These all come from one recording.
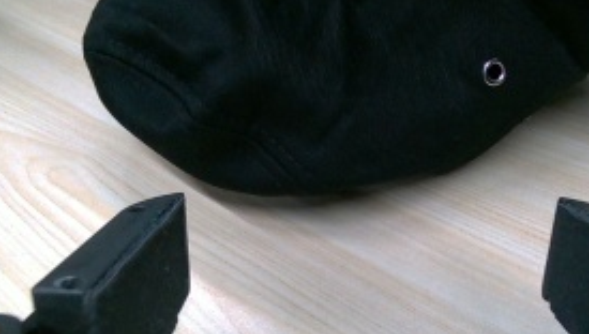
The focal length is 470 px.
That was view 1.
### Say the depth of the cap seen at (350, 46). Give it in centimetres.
15 cm

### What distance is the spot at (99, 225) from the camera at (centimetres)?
18 cm

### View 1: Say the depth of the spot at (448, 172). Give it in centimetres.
18 cm

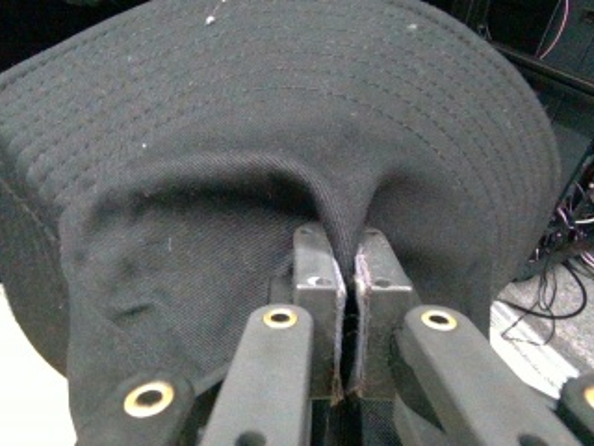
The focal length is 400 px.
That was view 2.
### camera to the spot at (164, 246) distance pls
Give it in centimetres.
11 cm

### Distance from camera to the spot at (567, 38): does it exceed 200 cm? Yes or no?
No

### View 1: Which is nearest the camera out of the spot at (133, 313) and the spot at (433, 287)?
The spot at (133, 313)

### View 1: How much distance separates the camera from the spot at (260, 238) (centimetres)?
17 cm

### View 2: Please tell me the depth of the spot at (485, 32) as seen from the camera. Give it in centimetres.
119 cm

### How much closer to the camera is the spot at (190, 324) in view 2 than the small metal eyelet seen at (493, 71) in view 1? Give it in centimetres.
5 cm

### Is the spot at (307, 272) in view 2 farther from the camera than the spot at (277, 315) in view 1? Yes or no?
No

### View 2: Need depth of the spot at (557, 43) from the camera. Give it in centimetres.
108 cm

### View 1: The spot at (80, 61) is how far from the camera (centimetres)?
28 cm

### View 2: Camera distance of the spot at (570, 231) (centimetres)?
144 cm

